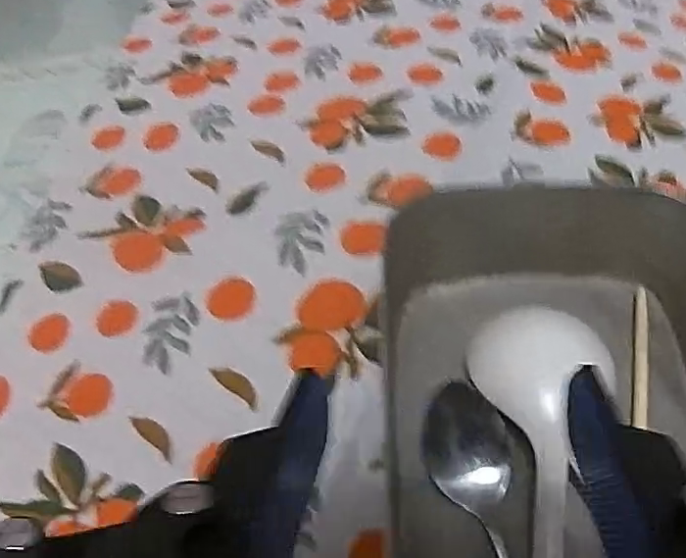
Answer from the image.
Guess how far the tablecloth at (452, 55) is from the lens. 36.0 cm
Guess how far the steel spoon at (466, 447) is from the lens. 19.3 cm
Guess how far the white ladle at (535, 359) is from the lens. 19.6 cm
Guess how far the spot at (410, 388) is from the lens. 22.1 cm
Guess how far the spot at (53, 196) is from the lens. 30.8 cm
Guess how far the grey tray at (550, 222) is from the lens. 21.9 cm
